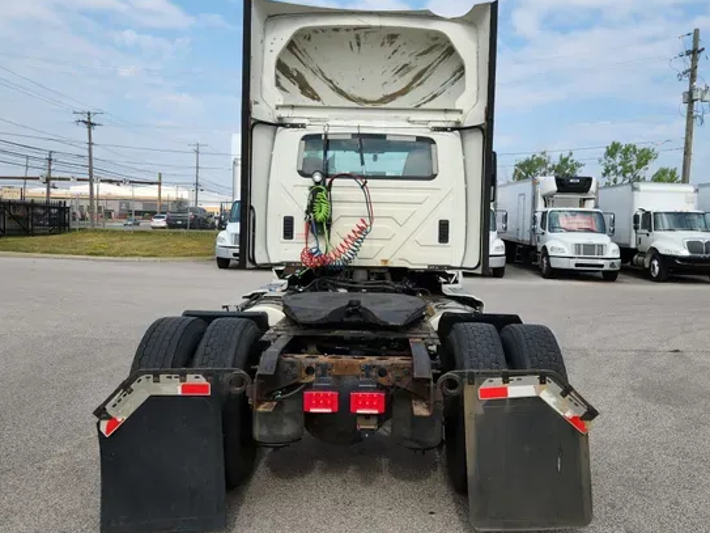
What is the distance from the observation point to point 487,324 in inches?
164

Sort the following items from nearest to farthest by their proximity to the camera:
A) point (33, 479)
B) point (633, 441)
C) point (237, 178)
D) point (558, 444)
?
point (558, 444)
point (33, 479)
point (633, 441)
point (237, 178)

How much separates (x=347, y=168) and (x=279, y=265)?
103 centimetres

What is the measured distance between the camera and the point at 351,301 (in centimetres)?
421

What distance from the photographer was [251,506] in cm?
400

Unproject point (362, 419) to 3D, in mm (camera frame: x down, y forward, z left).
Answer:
(832, 3717, -44)

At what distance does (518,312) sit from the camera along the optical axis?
477 inches

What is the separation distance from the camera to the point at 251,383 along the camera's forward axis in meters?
3.72

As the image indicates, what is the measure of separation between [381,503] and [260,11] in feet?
13.8

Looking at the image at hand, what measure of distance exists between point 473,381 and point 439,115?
315 centimetres

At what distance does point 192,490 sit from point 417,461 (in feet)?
5.71

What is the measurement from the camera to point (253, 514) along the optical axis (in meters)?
3.89

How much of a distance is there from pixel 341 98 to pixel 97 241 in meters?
24.7

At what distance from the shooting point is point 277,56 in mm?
6045

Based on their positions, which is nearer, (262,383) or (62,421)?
(262,383)

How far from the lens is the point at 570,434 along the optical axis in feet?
11.4

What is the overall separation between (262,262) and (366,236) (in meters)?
0.96

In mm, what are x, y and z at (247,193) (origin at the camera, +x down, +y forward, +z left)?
(-637, 5903, 928)

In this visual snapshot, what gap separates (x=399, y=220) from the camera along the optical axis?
585 centimetres

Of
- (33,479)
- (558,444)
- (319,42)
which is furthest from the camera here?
(319,42)

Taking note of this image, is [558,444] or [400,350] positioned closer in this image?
[558,444]

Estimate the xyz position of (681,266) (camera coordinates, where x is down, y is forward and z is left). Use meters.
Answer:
(0.00, 19.53, -9.56)

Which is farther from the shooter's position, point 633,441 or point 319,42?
point 319,42
